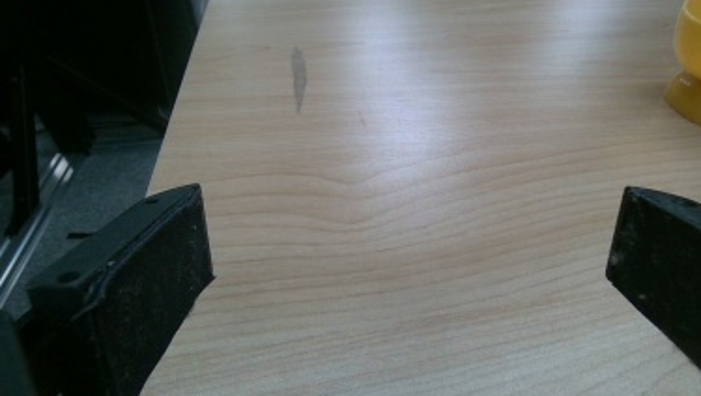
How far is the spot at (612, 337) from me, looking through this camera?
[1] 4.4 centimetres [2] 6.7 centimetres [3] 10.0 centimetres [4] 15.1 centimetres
[4] 15.1 centimetres
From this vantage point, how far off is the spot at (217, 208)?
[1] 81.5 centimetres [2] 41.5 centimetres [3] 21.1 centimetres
[3] 21.1 centimetres
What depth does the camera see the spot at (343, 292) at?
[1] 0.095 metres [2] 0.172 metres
[2] 0.172 metres
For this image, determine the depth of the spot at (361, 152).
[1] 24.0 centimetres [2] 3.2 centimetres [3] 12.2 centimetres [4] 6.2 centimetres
[1] 24.0 centimetres
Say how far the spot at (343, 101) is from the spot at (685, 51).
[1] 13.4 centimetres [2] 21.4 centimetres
[2] 21.4 centimetres
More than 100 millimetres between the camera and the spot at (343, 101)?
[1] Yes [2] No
[1] Yes
